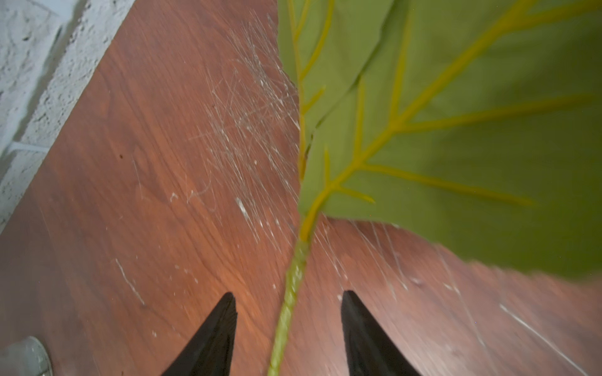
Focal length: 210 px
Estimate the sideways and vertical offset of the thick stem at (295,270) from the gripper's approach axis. Go 0.2 cm to the right and 2.0 cm down.
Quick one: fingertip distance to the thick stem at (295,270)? Looks like 4.2 cm.
